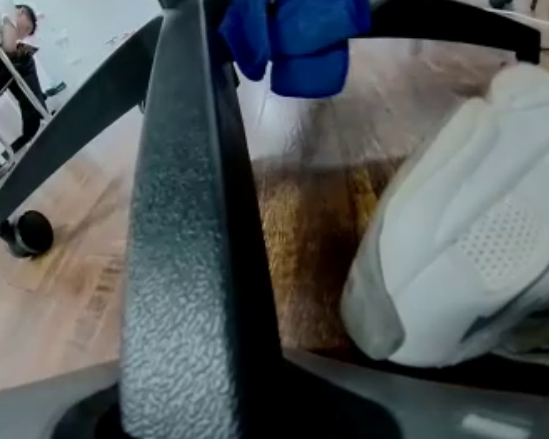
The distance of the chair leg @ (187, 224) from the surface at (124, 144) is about 496 mm.
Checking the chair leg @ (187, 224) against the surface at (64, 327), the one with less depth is the chair leg @ (187, 224).
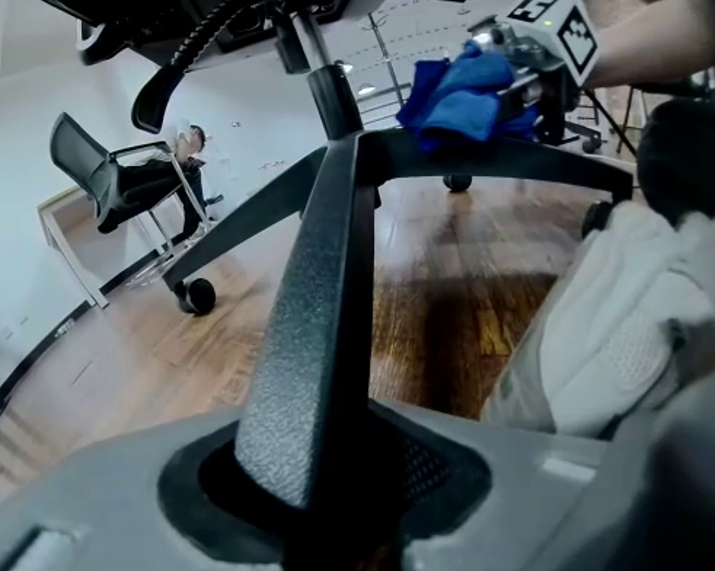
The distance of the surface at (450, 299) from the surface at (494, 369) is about 86 mm.
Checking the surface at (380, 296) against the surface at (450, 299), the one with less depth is the surface at (450, 299).
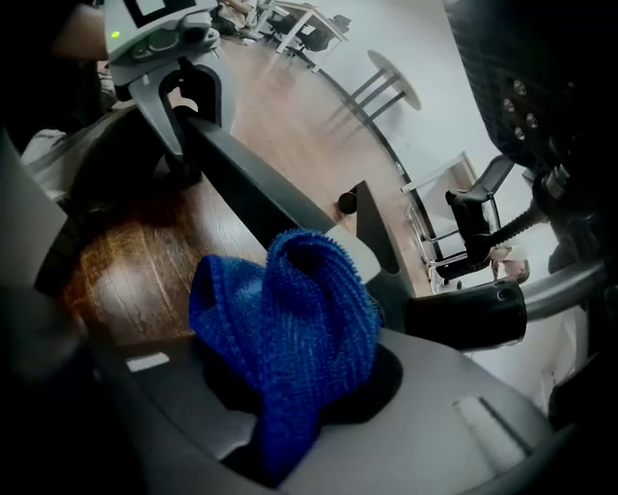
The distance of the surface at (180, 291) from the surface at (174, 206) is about 117 mm.
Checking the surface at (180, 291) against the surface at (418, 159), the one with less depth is the surface at (180, 291).
